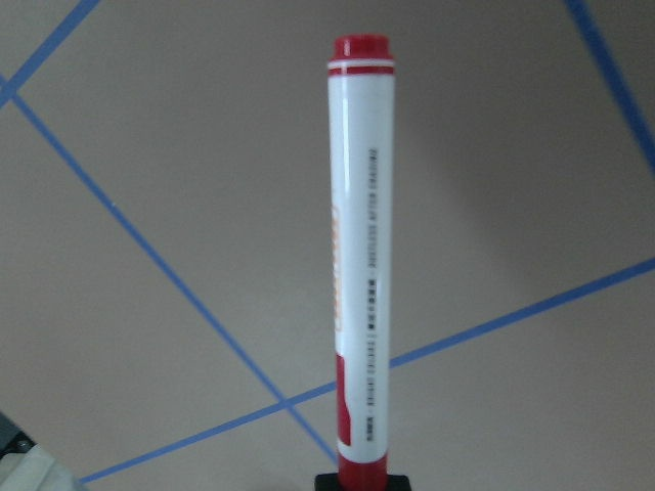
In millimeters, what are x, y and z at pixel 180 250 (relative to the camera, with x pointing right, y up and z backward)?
(-141, -3, -457)

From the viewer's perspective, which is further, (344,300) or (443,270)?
(443,270)

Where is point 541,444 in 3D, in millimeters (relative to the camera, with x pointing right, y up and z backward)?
(218, -200, -481)

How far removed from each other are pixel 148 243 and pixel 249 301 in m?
0.112

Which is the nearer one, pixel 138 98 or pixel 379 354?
pixel 379 354

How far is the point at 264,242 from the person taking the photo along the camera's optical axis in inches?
17.04

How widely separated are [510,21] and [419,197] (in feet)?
0.448

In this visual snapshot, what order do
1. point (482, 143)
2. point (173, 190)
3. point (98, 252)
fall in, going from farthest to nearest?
point (98, 252), point (173, 190), point (482, 143)

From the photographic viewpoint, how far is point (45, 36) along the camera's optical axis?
0.378 metres

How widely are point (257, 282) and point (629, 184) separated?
31.8 cm

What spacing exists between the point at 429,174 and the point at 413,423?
0.279m

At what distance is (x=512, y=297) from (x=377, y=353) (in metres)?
0.316

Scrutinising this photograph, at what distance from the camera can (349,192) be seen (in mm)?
111

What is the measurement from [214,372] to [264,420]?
0.081 metres

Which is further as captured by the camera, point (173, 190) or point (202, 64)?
point (173, 190)

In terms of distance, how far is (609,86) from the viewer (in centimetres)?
31.2

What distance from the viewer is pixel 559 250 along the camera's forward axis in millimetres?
376

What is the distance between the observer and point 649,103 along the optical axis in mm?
313

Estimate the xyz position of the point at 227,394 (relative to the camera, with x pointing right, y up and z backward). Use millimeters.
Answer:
(-115, -169, -546)

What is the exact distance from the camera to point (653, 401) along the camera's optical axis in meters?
0.425

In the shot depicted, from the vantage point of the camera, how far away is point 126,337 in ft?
1.750

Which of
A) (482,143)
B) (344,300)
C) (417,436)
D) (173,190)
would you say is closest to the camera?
(344,300)

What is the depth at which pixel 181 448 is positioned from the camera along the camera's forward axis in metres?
0.599
